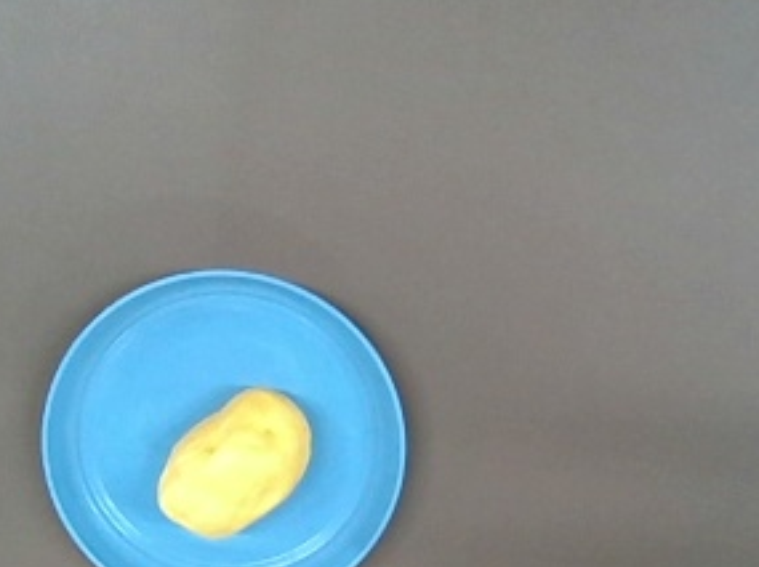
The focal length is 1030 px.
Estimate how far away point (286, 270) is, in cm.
56.8
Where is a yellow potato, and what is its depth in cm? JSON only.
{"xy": [243, 456], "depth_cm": 54.4}
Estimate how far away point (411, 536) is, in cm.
60.3
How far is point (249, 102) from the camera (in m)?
0.548
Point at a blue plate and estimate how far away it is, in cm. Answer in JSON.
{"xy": [179, 344], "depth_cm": 57.1}
